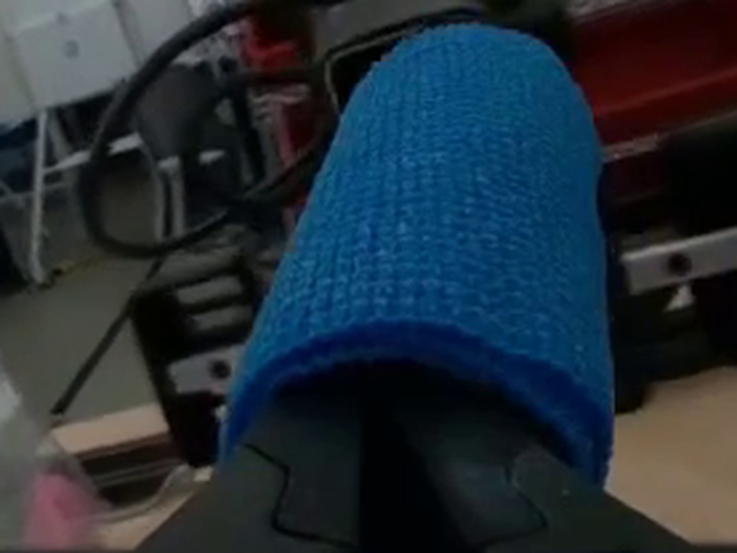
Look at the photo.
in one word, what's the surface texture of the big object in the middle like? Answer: woven
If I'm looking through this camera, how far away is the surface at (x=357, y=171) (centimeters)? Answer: 11.7
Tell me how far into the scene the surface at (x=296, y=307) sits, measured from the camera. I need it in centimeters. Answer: 9.5
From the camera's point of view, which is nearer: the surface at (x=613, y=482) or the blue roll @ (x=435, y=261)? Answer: blue roll @ (x=435, y=261)
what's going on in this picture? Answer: a black gripper is up against a blue fabric-like roll, with a looped dark cable and some cluttered equipment blurry in the background.
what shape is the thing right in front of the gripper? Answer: a rounded cylinder
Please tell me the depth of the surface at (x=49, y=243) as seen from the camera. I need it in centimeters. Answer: 477.5
